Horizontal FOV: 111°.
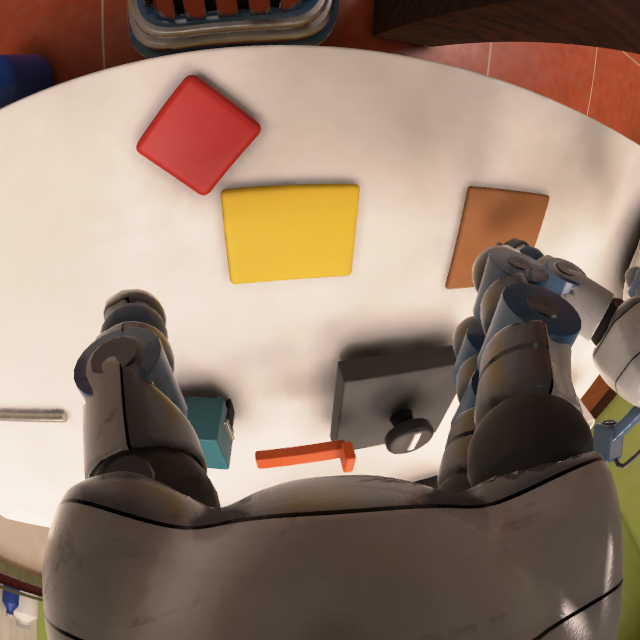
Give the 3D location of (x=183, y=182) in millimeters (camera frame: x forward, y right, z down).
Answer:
(148, -69, -70)

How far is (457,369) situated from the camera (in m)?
0.117

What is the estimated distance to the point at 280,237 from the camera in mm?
181

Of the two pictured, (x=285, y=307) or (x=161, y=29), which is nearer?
(x=285, y=307)

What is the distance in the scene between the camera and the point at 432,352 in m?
0.256

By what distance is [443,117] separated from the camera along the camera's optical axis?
0.510 ft

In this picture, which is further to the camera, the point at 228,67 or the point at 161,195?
the point at 161,195

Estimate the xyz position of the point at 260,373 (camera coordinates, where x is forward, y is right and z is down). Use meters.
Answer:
(0.257, -0.047, 0.042)

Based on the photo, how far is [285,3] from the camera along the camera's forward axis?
1.310 ft

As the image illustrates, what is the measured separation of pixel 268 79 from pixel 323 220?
0.083 metres

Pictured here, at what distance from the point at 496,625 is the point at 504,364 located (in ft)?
0.161

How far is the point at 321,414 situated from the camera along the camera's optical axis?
31.0cm

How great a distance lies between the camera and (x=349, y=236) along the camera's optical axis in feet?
0.621

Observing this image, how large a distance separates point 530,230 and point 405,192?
0.369 ft

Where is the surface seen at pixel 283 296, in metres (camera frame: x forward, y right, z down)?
(0.215, -0.024, -0.015)

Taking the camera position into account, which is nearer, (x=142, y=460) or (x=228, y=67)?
(x=142, y=460)

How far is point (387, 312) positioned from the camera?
24.2 cm

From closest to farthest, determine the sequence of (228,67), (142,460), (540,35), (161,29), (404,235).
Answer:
(142,460), (228,67), (404,235), (540,35), (161,29)

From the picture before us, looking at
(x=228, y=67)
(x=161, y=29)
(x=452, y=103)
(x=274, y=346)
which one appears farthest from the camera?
(x=161, y=29)

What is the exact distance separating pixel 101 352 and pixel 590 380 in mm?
658

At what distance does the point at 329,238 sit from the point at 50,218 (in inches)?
6.72

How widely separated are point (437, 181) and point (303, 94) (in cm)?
9.5

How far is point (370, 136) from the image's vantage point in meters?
0.158
